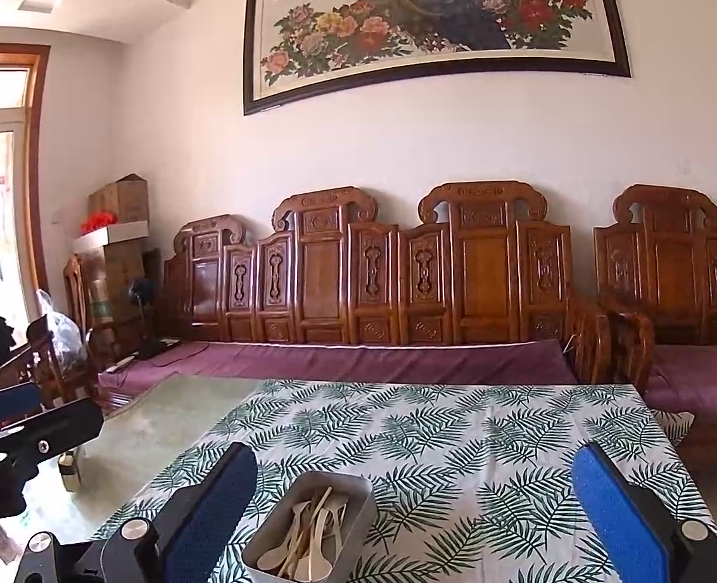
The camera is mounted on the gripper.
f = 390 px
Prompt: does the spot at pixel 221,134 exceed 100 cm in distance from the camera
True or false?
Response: True

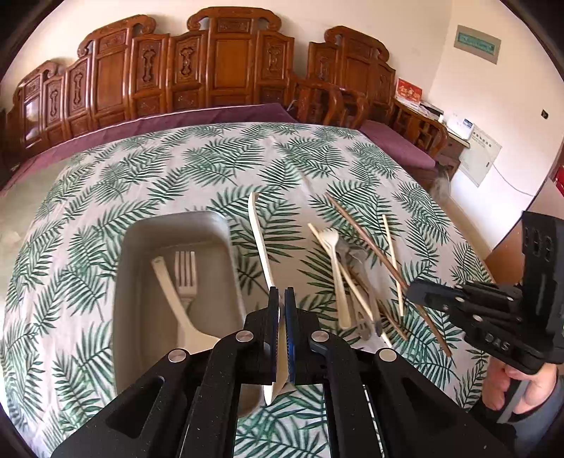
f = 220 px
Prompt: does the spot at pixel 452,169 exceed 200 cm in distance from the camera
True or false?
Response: False

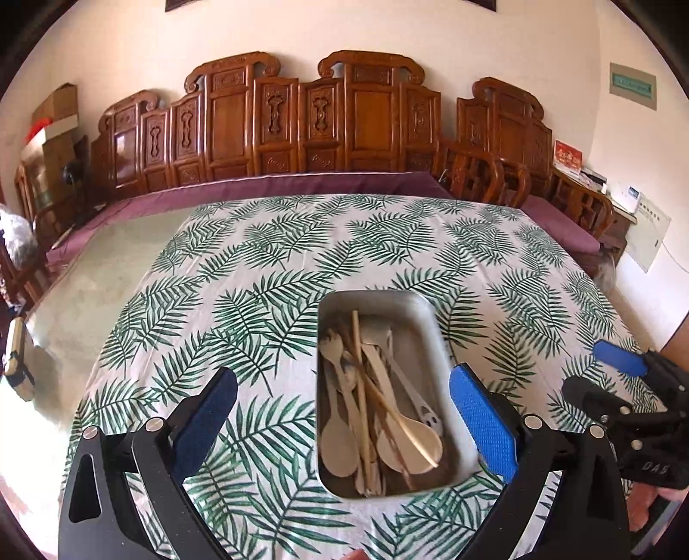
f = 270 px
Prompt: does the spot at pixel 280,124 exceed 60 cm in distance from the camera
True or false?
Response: True

